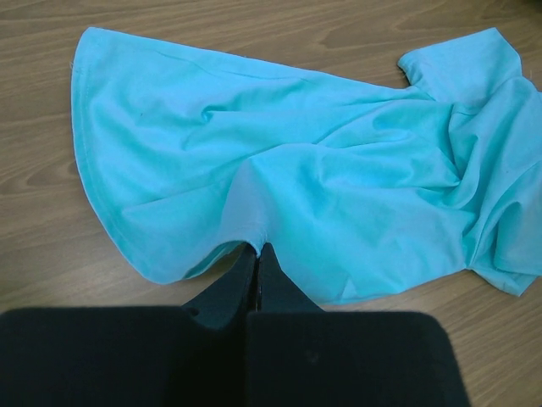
What is the distance between the camera and the teal cloth at pixel (279, 170)? 0.314 metres.
depth of the point at (455, 82) 0.394 metres.
nearer the camera? the point at (480, 292) or the point at (70, 284) The point at (70, 284).
Which one's further back, the point at (476, 366) or the point at (102, 155)? The point at (476, 366).
Looking at this photo, what's the depth of the point at (69, 197)? 0.301 metres.
Find the distance between the point at (248, 153) and the camera. 0.326 metres.
